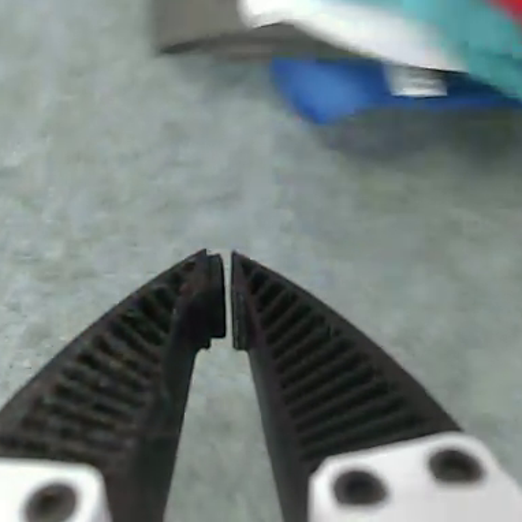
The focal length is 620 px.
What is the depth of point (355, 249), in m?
0.228
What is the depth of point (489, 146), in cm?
23.6
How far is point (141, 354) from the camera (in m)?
0.100
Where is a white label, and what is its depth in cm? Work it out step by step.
Pixel: (406, 81)
Opposite edges: (388, 81), (443, 81)
Size in pixels = 443 - 388 = 55 px
True size ~ 1.8 cm
Depth = focal length * true size / size in pixels = 620 * 1.8 / 55 = 20.3 cm
